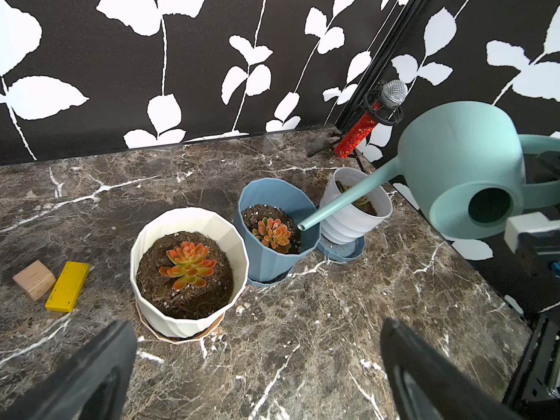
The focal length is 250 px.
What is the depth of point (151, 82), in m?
0.494
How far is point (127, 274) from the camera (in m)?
0.383
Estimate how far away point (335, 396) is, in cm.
36.9
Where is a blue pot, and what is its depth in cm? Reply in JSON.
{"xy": [267, 191], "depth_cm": 44.4}
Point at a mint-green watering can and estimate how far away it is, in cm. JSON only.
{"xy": [458, 160], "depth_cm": 30.1}
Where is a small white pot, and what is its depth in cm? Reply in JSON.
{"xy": [179, 219], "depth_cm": 34.5}
